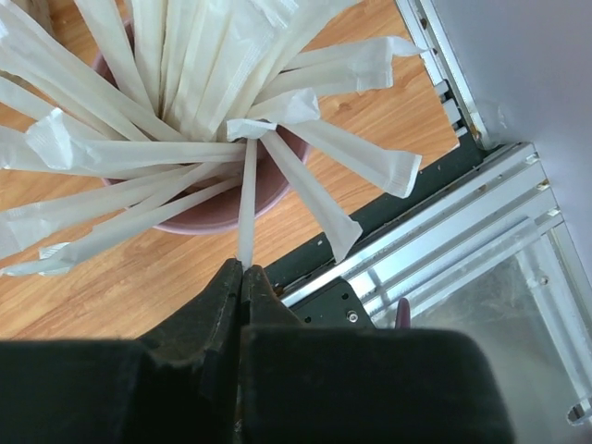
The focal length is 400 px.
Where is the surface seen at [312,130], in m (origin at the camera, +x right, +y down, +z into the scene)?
(0.006, -0.034, 0.152)

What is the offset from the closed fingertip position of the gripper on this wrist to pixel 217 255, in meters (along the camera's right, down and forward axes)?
(-0.049, 0.013, 0.196)

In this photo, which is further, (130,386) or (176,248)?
(176,248)

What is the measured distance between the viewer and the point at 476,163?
15.82 inches

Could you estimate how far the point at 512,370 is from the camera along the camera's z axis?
17.32 inches

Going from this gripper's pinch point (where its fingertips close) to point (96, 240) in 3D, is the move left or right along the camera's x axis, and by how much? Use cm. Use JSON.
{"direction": "left", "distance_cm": 4.9}

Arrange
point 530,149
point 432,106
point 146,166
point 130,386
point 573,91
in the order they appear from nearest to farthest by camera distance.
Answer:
1. point 130,386
2. point 146,166
3. point 573,91
4. point 432,106
5. point 530,149

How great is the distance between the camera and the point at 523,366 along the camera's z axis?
0.442 metres

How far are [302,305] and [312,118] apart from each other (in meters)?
0.245

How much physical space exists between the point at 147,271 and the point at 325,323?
16.8 centimetres

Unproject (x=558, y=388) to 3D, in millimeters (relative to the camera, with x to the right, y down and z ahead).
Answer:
(284, 181, 458)

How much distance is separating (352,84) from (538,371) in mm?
444

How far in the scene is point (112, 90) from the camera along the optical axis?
0.144 meters

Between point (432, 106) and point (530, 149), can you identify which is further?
point (530, 149)

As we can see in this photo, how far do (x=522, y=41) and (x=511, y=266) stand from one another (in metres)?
0.208

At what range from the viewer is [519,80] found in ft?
1.176

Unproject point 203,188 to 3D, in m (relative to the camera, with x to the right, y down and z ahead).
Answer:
(-0.046, -0.017, 0.192)

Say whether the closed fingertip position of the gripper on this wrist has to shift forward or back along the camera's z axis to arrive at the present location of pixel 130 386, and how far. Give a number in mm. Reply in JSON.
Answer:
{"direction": "back", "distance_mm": 115}

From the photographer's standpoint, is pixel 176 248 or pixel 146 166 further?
pixel 176 248

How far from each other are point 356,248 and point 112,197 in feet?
0.880

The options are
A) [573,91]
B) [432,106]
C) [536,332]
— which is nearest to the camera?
[573,91]

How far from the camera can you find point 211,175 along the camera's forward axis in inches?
7.24

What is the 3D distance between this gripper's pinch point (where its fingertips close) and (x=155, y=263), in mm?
212

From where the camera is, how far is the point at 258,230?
0.348 metres

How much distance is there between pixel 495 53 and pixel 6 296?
47.0 centimetres

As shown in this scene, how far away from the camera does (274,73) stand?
147mm

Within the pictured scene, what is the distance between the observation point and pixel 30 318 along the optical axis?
1.041ft
